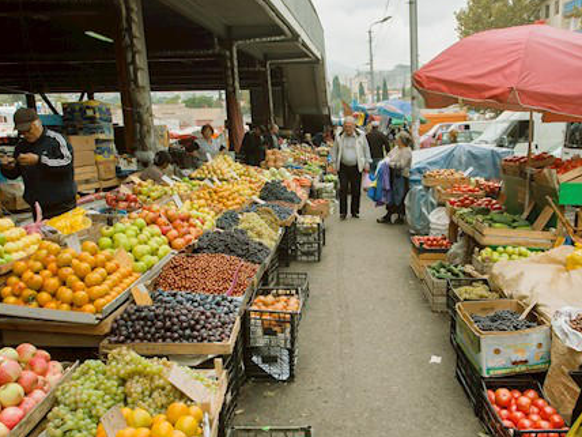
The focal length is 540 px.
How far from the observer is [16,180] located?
878cm

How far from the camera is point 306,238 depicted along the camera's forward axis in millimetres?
9093

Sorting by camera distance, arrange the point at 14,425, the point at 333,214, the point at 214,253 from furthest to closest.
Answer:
the point at 333,214
the point at 214,253
the point at 14,425

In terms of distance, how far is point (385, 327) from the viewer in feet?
20.1

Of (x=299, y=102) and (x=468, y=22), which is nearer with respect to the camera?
(x=299, y=102)

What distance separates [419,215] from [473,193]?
163 cm

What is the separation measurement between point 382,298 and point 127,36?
5.68 meters

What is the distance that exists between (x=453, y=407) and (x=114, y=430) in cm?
286

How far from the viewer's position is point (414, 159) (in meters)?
11.4

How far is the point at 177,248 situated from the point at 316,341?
1.79 meters

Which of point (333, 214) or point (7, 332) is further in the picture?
point (333, 214)

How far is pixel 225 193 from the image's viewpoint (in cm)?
855

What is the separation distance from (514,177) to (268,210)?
3.45 m

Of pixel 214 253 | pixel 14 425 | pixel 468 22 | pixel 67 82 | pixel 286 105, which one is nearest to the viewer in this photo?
pixel 14 425

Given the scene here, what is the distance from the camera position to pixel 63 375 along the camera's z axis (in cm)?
317

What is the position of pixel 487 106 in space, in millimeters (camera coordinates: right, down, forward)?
(2291, -1287, 6355)

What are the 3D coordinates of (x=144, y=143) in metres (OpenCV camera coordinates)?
(-2.47, -1.25, 9.25)

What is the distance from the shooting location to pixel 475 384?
430 centimetres

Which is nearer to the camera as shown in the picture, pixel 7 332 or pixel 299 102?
pixel 7 332

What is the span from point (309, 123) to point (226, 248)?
2934 centimetres

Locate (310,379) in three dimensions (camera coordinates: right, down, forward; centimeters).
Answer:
(18, 149, 493)

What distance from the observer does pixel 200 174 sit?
9.58 meters

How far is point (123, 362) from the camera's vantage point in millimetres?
3079
